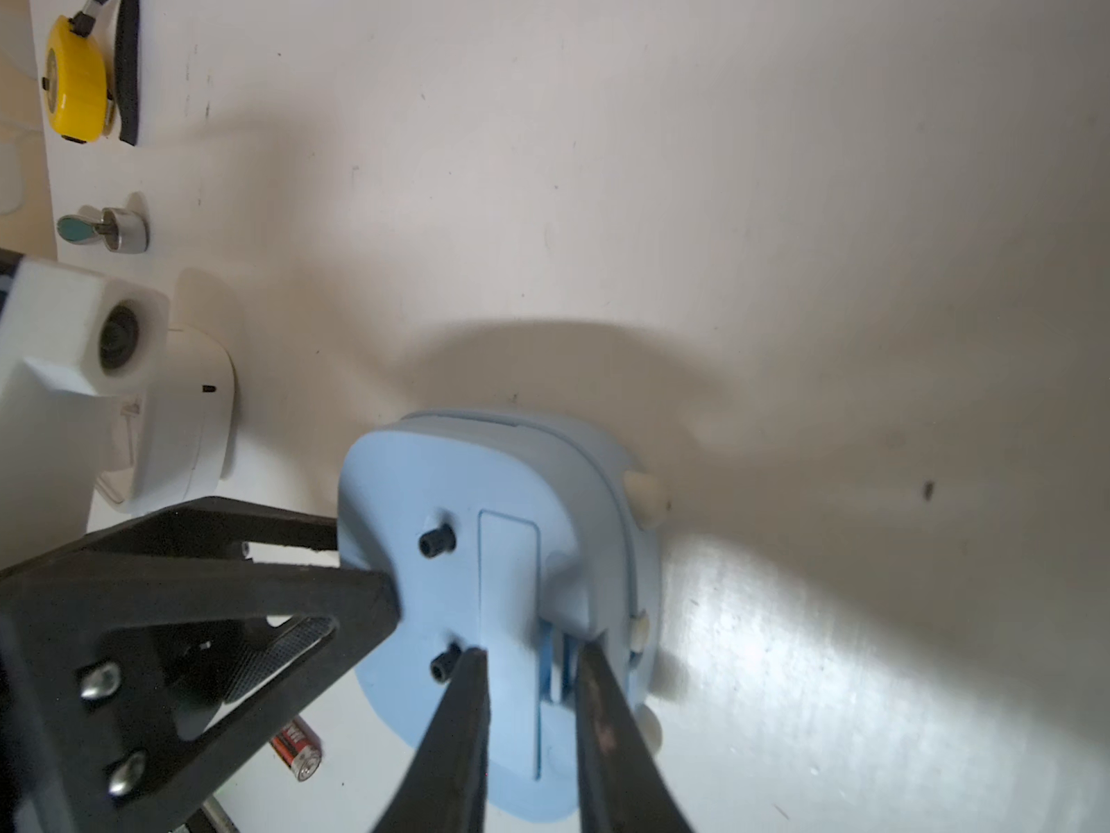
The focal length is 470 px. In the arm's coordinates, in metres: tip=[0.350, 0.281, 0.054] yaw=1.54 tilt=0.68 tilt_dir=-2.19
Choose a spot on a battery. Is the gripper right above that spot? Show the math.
Battery: at (296, 747)
Going straight down, the gripper lands at: (543, 655)
Offset right in the image ≈ -0.172 m
Offset up in the image ≈ -0.131 m
Image right, in the arm's axes = (cos(yaw), sin(yaw)) = (cos(1.54), sin(1.54)) = (0.031, 1.000)
Image up, in the arm's axes = (-sin(yaw), cos(yaw)) = (-1.000, 0.031)
Move = offset right × image right + offset up × image up = -0.172 × (0.031, 1.000) + (-0.131) × (-1.000, 0.031) = (0.126, -0.176) m
Target = tip + move = (0.350, 0.281) + (0.126, -0.176) = (0.476, 0.105) m
Length of the move = √(0.126² + (-0.176)²) = 0.216 m
Lined up (within 0.02 m)? 0.216 ≥ 0.02, so no
